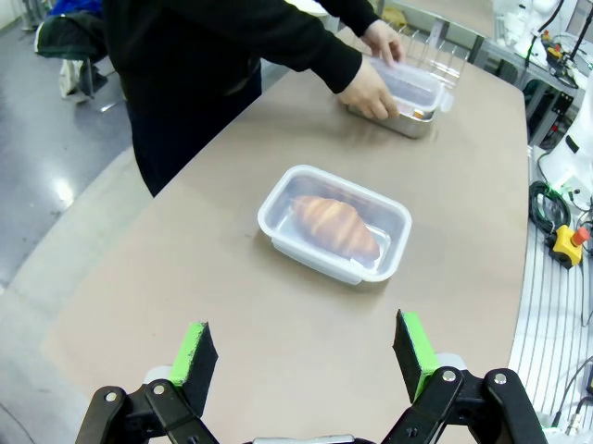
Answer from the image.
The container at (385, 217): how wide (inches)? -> 5.2 inches
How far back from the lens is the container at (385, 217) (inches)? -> 18.6 inches
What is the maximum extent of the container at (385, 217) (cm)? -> 19.7 centimeters
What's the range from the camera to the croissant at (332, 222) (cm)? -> 45.9 centimeters
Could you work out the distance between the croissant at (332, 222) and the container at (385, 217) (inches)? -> 3.2 inches
